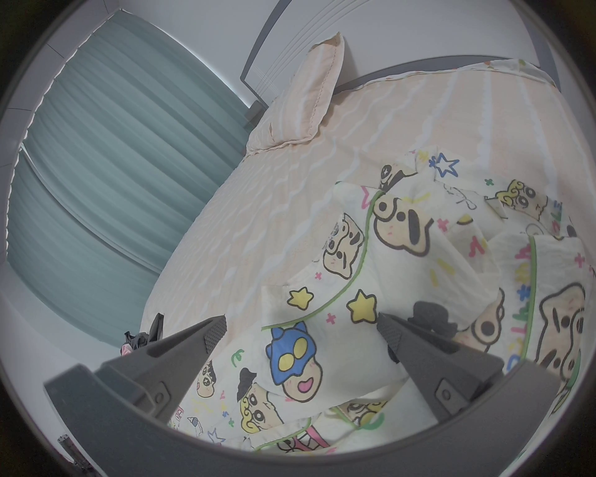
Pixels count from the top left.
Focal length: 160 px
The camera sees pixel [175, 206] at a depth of 118.0 cm.
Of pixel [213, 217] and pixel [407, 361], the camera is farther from pixel [213, 217].
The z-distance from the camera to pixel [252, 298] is 18.3 cm.
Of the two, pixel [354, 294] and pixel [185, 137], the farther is pixel [185, 137].
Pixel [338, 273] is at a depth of 12.2 cm.
